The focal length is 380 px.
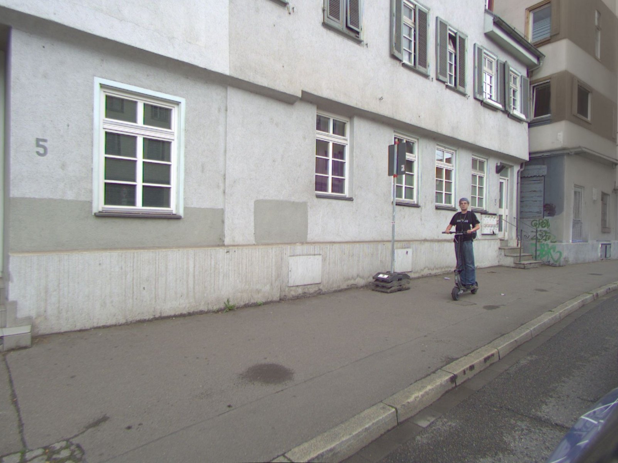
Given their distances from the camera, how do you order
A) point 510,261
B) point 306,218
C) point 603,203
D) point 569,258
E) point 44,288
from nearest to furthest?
point 44,288
point 306,218
point 510,261
point 569,258
point 603,203

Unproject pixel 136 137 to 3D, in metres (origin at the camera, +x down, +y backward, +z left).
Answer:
(-1.24, -5.09, 2.37)

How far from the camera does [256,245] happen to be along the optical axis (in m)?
6.19

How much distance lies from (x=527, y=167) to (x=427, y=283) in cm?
882

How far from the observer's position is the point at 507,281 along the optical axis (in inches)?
376

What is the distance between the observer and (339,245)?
7.64 meters

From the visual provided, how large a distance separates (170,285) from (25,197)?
200 centimetres

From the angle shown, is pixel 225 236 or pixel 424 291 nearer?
pixel 225 236

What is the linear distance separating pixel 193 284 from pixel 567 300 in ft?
22.2

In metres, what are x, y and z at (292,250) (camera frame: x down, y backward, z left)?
(0.33, -6.80, 0.30)

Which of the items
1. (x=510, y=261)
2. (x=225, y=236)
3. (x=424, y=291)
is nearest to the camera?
(x=225, y=236)

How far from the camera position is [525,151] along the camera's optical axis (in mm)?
13717

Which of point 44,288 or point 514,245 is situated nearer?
point 44,288

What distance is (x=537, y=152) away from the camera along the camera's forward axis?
14.4 m

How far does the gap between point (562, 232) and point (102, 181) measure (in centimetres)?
1456

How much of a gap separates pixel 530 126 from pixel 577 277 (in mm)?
6416

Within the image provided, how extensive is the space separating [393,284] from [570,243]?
376 inches

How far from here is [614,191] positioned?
15810 mm

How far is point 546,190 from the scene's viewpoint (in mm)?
14277

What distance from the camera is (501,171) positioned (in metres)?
13.1

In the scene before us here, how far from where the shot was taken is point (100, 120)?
4.79 metres

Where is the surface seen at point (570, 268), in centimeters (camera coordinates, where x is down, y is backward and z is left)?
(111, -1256, -815)
